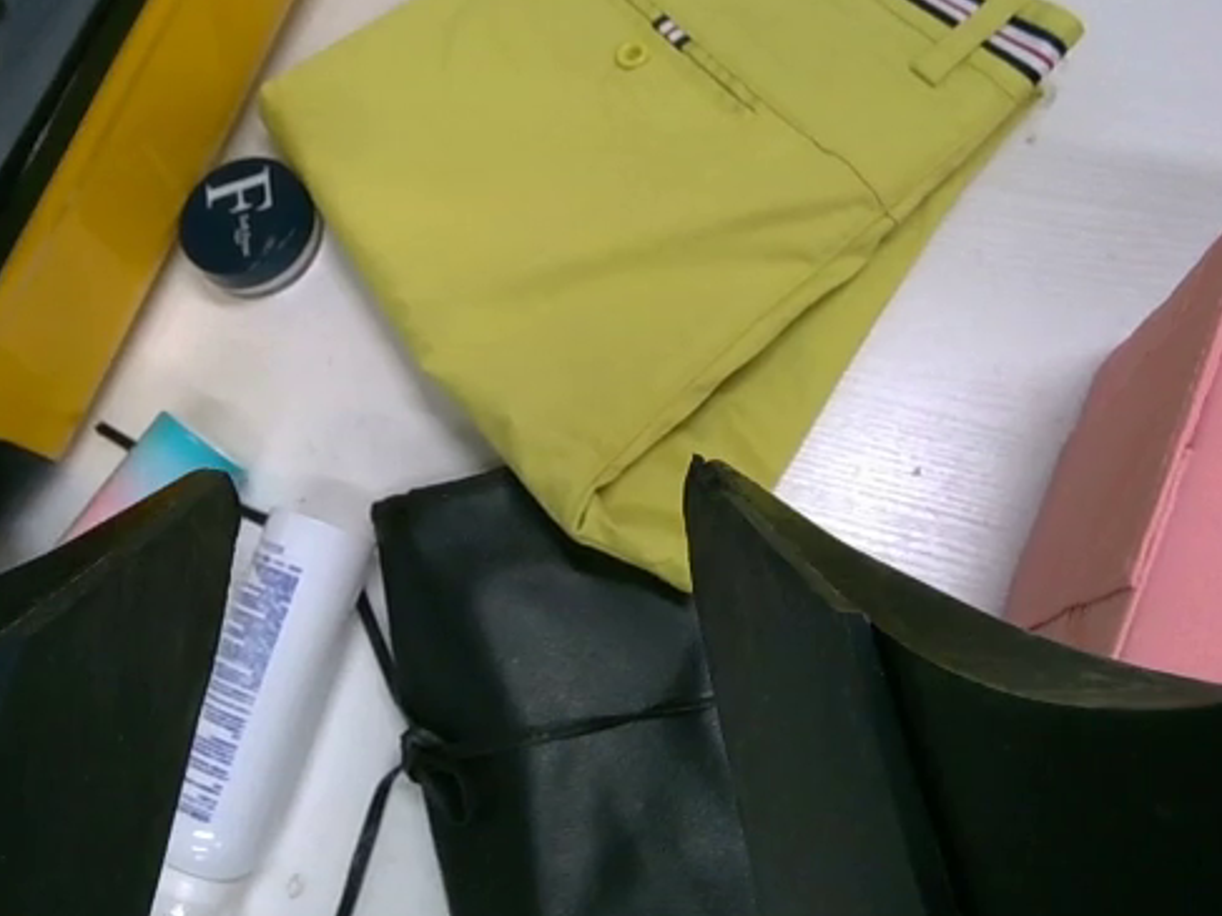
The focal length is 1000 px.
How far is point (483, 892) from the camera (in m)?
0.328
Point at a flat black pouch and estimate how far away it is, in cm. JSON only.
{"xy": [565, 754], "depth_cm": 33.4}
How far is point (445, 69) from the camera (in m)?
0.460
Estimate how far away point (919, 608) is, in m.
0.089
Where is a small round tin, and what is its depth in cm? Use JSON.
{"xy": [247, 222], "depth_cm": 45.7}
